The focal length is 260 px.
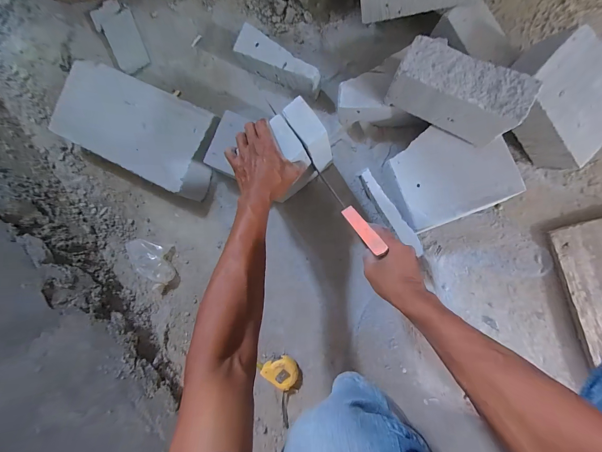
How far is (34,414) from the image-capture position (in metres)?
0.35

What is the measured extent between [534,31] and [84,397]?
1.06m

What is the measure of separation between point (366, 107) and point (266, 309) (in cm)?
49.7

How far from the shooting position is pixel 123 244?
679 millimetres

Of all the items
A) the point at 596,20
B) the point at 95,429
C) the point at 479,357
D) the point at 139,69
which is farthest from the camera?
the point at 139,69

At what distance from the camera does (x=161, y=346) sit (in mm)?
603

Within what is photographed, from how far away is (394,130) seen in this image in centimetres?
58.6

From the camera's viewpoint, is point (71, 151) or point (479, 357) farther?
point (71, 151)

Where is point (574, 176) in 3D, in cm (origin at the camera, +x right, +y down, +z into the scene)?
(54.2, -9.7, 52.3)

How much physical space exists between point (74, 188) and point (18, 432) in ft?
1.86

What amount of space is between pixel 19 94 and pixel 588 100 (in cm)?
130.8

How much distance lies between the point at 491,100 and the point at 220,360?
0.51 metres

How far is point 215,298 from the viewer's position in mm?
299

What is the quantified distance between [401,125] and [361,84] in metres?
0.13

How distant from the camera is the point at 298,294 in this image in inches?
24.44

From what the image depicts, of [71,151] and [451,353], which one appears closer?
[451,353]

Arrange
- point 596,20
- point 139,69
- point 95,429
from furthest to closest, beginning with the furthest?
point 139,69, point 596,20, point 95,429

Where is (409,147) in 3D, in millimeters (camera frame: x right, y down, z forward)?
(210, -153, 513)

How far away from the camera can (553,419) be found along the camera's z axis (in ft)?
0.74

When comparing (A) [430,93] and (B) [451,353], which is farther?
(A) [430,93]

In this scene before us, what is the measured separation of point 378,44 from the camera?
587 mm

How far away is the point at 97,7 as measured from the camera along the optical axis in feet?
2.29

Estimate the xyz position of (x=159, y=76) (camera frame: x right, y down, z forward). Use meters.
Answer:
(-0.365, -0.385, 0.682)
